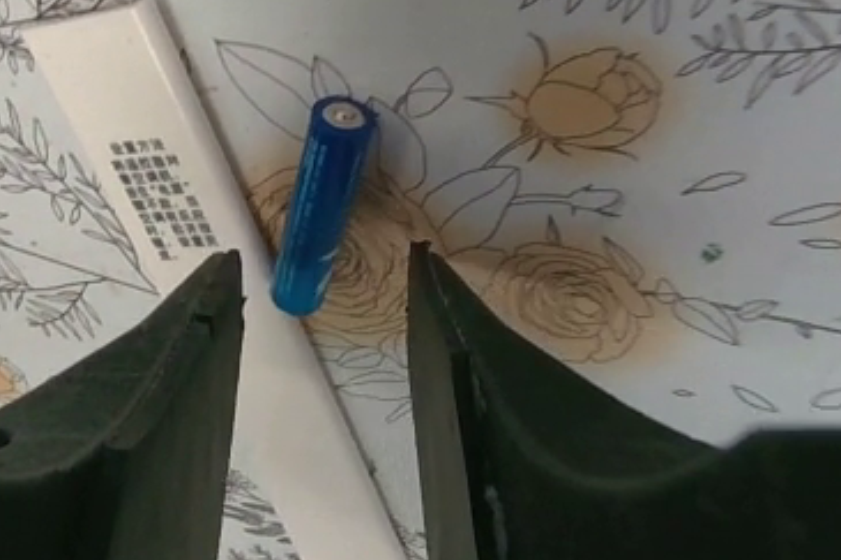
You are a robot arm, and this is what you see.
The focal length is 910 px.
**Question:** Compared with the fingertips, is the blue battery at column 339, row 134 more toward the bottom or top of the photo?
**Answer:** top

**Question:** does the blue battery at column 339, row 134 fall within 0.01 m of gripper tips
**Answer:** nope

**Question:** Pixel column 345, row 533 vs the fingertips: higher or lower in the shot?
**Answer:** lower

